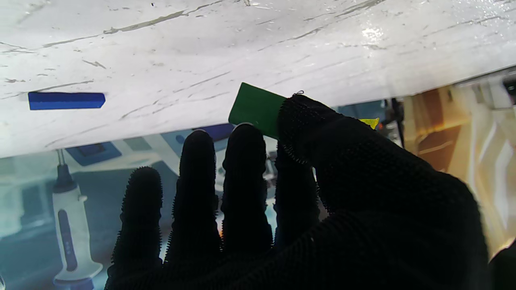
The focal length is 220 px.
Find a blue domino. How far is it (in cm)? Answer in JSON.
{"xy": [66, 100], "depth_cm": 14.7}
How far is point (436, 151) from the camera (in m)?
1.101
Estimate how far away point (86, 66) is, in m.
0.121
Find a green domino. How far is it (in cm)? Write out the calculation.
Location: (254, 108)
Endpoints: (254, 125), (266, 90)
Apparent size = sqrt((266 - 254)^2 + (125 - 90)^2) = 37 px
Physical size ≈ 1.8 cm
Depth = focal length * physical size / apparent size = 220 * 1.8 / 37 = 10.7 cm
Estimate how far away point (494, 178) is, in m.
1.323
